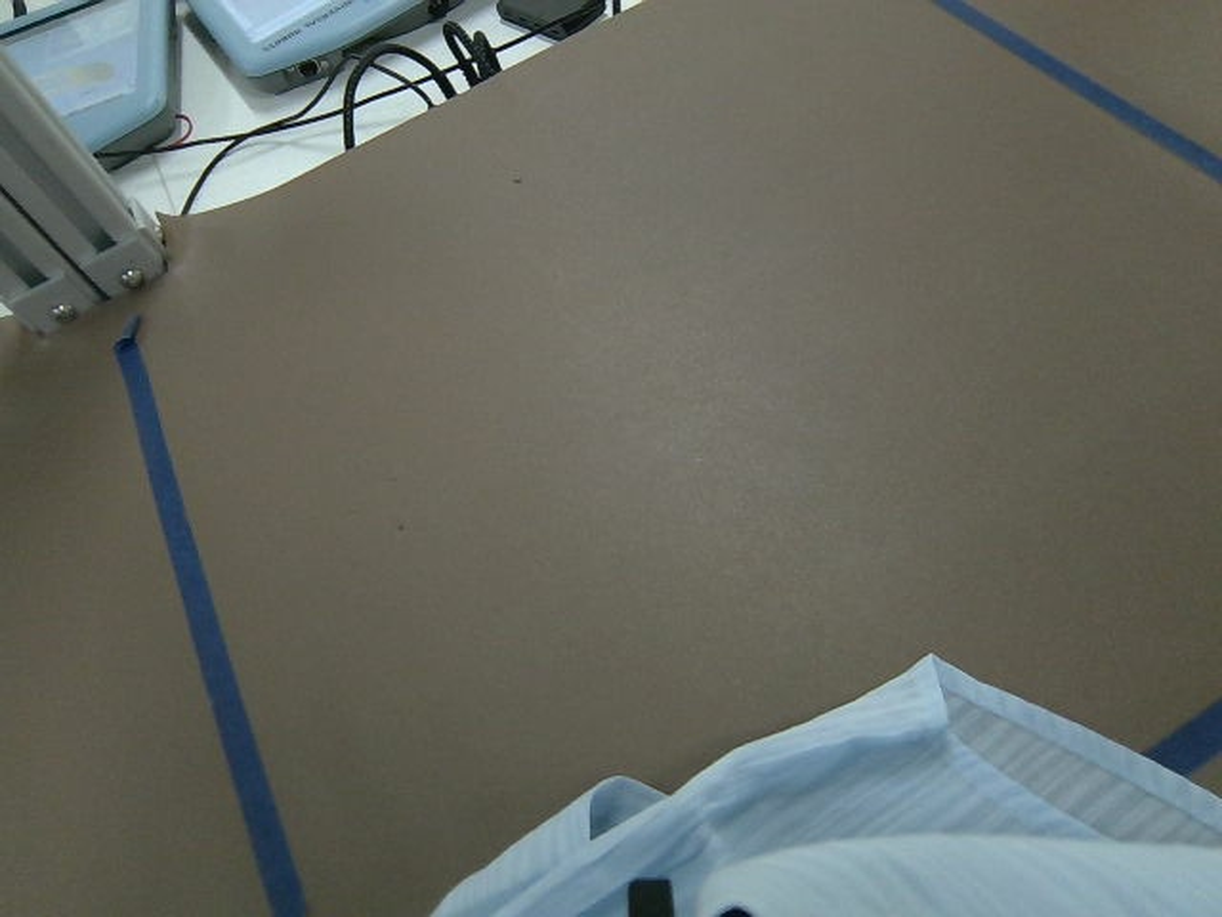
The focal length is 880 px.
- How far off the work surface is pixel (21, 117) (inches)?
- 3.6 in
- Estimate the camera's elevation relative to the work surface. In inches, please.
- 10.1 in
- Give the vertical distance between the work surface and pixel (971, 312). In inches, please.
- 0.0 in
